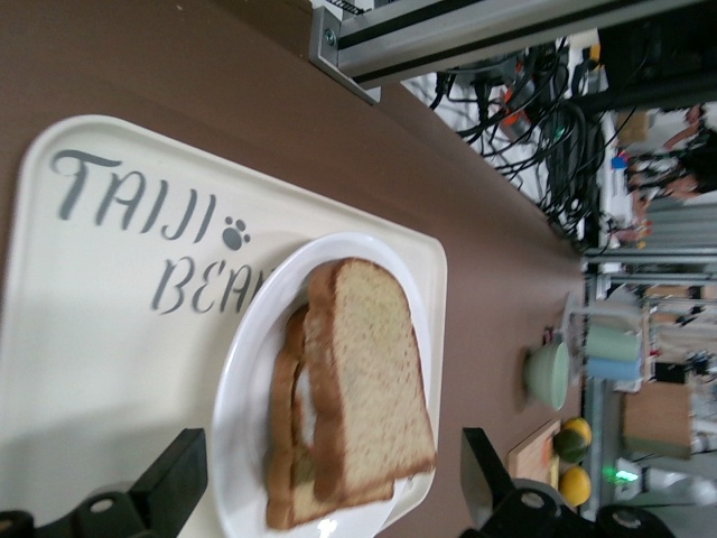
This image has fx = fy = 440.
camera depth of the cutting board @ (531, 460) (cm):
77.7
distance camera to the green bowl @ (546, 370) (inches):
29.6
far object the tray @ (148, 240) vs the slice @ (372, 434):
slice
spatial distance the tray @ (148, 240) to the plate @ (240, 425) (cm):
12.0
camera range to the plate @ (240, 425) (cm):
25.6
